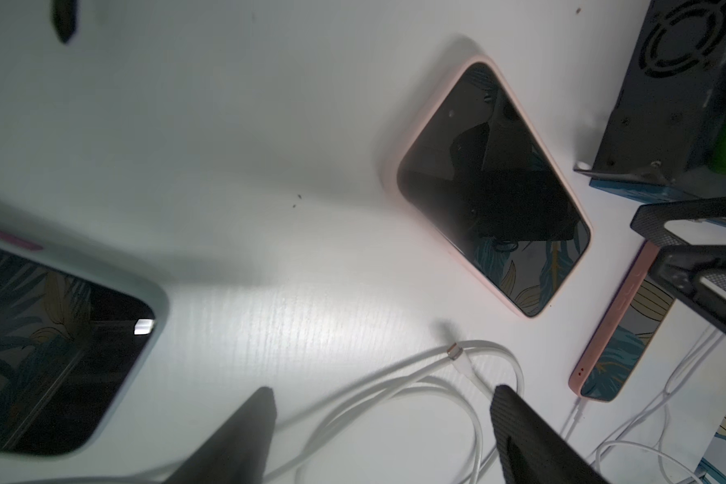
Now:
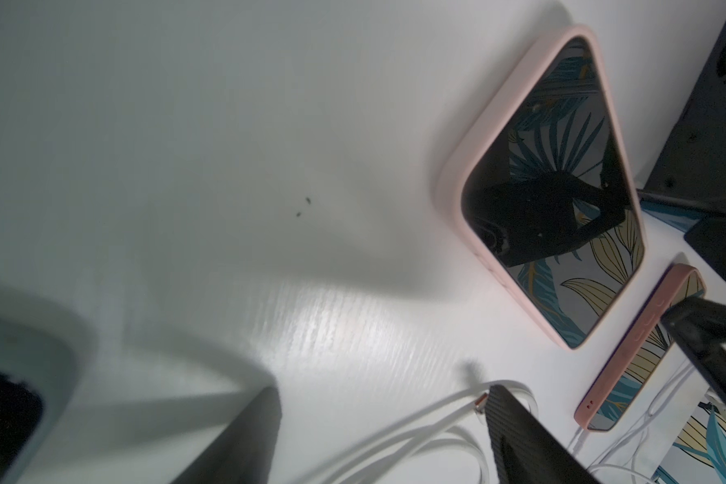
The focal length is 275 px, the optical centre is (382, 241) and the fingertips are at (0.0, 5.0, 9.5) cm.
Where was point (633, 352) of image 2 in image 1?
[617, 321]
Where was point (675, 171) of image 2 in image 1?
[614, 151]
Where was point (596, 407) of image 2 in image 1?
[586, 373]
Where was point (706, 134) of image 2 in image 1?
[634, 118]
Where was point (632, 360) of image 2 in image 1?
[617, 328]
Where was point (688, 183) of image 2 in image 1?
[624, 160]
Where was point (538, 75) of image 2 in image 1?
[447, 92]
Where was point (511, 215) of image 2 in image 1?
[448, 190]
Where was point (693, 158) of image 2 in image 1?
[627, 139]
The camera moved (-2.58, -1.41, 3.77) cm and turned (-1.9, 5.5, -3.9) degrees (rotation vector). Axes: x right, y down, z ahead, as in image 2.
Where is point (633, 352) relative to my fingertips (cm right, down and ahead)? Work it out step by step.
In image 1: (617, 321)
Lens distortion: small
With the camera's turn undone = (617, 321) rotated by (1.9, -5.5, 3.9) degrees = (568, 320)
Parallax in x = 568 - 633 = -65 px
Pixels from centre = 568 - 382 = 186 px
Depth = (focal length · move right - pixels from centre · move ahead) / parallax = (275 · (-2.58) - 186 · 3.77) / (-65) = (-709.5 - 701.22) / (-65) = -1410.72 / (-65) = 21.7 cm
Right of the camera ≈ 20.0 cm
Down from the camera ≈ 8.3 cm
Offset = (right, down, depth) - fingertips = (20.0, 8.3, 21.7) - (0.0, 5.0, 9.5) = (20.0, 3.3, 12.2) cm
Between the fingers? no
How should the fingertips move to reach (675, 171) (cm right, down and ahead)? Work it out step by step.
In image 1: (614, 151)
Lens distortion: small
With the camera's turn undone = (614, 151) rotated by (1.9, -5.5, 3.9) degrees = (579, 162)
Parallax in x = 579 - 675 = -96 px
Pixels from centre = 579 - 382 = 197 px
Depth = (focal length · move right - pixels from centre · move ahead) / parallax = (275 · (-2.58) - 197 · 3.77) / (-96) = (-709.5 - 742.69) / (-96) = -1452.19 / (-96) = 15.1 cm
Right of the camera ≈ 16.2 cm
Down from the camera ≈ -3.6 cm
Offset = (right, down, depth) - fingertips = (16.2, -3.6, 15.1) - (0.0, 5.0, 9.5) = (16.2, -8.6, 5.6) cm
Between the fingers? no
